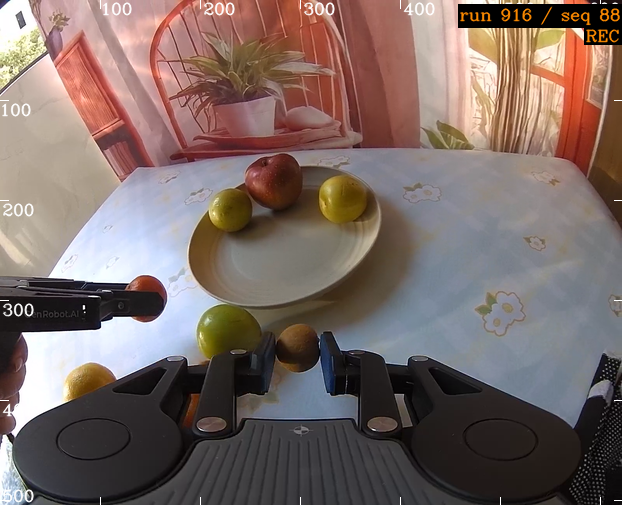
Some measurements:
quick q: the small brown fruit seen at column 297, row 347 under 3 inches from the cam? no
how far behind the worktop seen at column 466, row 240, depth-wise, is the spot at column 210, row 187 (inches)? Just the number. 7
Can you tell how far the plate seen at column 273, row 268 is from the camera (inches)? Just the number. 11
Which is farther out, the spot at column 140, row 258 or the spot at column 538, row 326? spot at column 140, row 258
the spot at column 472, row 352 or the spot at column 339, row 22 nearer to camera spot at column 472, row 352
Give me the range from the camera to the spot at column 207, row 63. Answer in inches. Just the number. 17
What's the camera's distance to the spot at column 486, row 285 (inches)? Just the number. 8
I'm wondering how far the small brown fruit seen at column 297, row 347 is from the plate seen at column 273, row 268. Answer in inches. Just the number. 6
